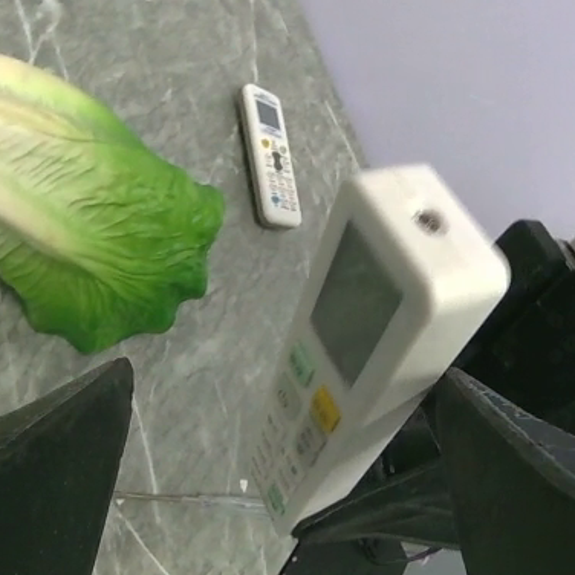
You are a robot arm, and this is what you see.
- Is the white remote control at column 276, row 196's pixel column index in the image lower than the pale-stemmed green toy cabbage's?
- No
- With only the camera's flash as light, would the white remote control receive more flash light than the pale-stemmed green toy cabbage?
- No
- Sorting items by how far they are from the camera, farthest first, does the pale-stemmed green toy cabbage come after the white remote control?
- Yes
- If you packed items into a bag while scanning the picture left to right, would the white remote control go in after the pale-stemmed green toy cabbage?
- Yes
